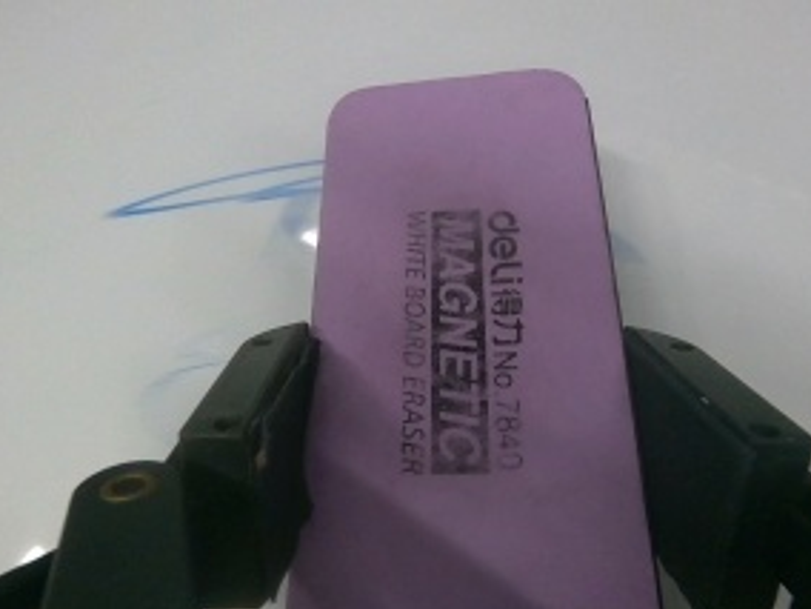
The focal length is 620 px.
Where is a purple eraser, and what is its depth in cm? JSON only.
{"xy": [472, 578], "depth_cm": 7.6}
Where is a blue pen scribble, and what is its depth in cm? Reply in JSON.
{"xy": [295, 181], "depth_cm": 15.4}
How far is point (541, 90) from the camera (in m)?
0.10
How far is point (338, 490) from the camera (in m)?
0.08
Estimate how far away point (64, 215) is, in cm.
16.2
